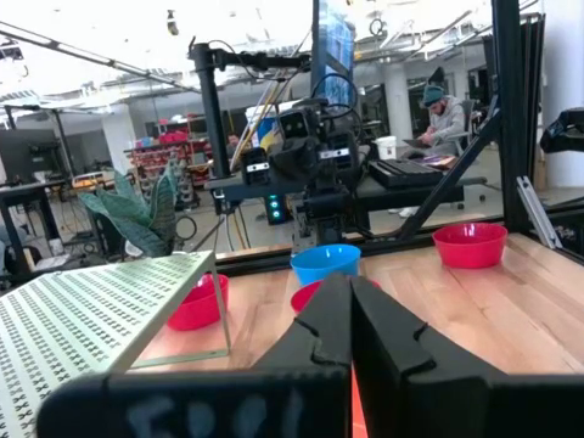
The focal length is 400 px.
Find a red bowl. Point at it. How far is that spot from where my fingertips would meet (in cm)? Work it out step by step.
Where the fingertips would meet: pixel (353, 293), depth ≈ 11.0 cm
Red bowl: pixel (479, 251), depth ≈ 69.7 cm
Ahead = object depth − fingertip depth = 69.7 − 11.0 = 58.7 cm
Right of the fingertips ≈ 27.8 cm
Down from the fingertips ≈ 2.9 cm
Distance = √(ahead² + right² + down²) = √(58.7² + 27.8² + 2.9²) = 65.0 cm
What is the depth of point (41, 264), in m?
3.983
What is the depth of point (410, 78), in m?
4.366
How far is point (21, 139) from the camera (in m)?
4.152
